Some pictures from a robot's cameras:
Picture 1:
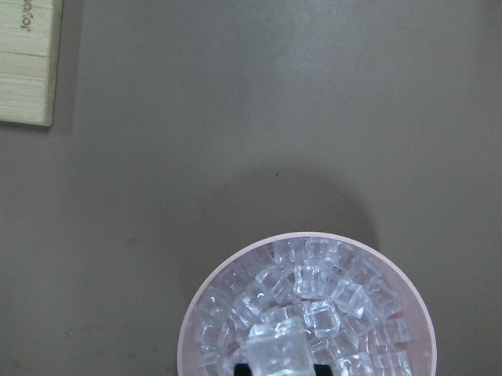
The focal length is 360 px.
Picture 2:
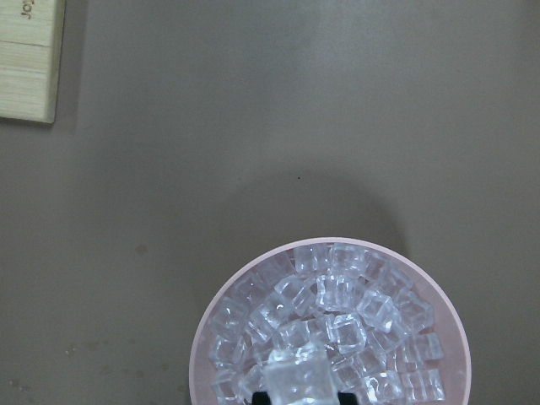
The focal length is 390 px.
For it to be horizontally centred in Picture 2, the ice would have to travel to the left.
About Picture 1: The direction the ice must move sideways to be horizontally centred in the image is left.
